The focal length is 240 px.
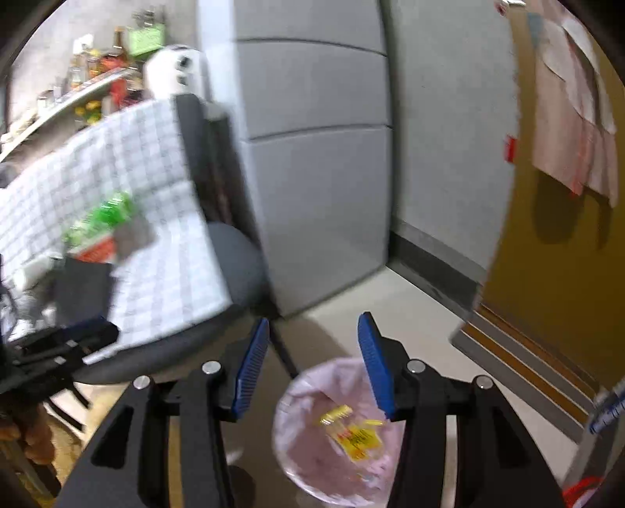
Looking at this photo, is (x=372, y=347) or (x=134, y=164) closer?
(x=372, y=347)

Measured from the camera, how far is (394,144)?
0.81 m

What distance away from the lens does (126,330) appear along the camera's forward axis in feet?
0.78

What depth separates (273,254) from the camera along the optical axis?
0.70m

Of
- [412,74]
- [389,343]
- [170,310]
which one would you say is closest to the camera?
[389,343]

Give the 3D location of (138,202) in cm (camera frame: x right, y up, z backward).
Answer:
(-40.5, 14.4, -44.5)

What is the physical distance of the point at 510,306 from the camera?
59.6cm

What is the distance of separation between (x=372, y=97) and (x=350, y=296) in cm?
73.0

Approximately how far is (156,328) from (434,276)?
3.177 feet

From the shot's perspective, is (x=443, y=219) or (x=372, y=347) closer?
(x=372, y=347)

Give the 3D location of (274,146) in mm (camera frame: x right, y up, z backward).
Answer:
(-92, 289, -541)

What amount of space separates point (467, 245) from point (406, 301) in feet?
1.04

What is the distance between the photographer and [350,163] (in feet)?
2.25

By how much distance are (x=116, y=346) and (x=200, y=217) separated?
38.2 centimetres

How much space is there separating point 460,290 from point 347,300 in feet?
1.52

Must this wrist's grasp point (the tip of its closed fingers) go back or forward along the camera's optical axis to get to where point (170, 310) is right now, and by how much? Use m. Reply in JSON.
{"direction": "forward", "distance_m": 0.139}

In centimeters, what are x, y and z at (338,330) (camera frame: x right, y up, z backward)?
(9.1, -23.0, -80.8)

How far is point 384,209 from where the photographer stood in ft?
2.87

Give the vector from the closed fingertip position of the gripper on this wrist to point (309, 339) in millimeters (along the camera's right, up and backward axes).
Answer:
(-7, -220, -656)

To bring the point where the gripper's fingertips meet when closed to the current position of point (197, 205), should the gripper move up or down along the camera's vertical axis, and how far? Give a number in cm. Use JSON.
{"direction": "up", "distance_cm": 17.5}

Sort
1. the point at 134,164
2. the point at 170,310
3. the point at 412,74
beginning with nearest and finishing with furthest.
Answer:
the point at 170,310
the point at 134,164
the point at 412,74

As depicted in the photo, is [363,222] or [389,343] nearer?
[389,343]

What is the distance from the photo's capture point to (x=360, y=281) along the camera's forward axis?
1001 millimetres

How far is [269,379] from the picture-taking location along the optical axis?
679mm

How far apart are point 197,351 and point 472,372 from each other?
76.0cm

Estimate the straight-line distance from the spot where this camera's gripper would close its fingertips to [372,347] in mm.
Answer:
43

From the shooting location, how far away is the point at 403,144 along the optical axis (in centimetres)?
77.7
